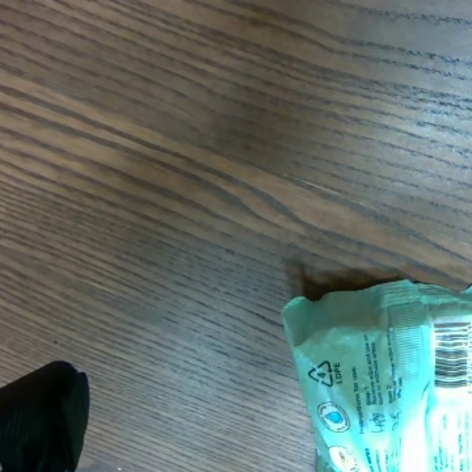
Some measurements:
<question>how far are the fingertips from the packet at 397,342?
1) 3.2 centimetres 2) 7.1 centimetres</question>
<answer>2</answer>
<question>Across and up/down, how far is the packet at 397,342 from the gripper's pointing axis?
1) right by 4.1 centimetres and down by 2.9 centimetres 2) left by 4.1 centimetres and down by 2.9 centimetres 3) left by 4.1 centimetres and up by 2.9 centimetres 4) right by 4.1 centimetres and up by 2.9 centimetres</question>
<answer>1</answer>
